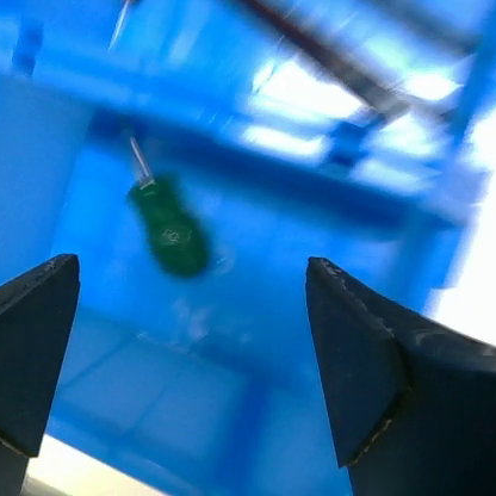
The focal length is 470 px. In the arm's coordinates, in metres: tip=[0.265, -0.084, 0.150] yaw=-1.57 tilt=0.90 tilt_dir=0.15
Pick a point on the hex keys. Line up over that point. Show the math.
Hex keys: pixel (304, 41)
Where the gripper would land: (242, 242)
Offset right in the picture ~ 0.038 m
Offset up in the picture ~ 0.121 m
Picture right, in the arm's axes = (cos(yaw), sin(yaw)) = (cos(-1.57), sin(-1.57)) = (0.001, -1.000)
Picture up, in the arm's axes = (-sin(yaw), cos(yaw)) = (1.000, 0.001)
Move = offset right * picture right + offset up * picture up = 0.038 * (0.001, -1.000) + 0.121 * (1.000, 0.001) = (0.121, -0.038) m
New position = tip + move = (0.265, -0.084) + (0.121, -0.038) = (0.386, -0.122) m
Length of the move = sqrt(0.121**2 + (-0.038)**2) = 0.127 m
Lined up to begin with (within 0.02 m)? 0.127 >= 0.02, so no
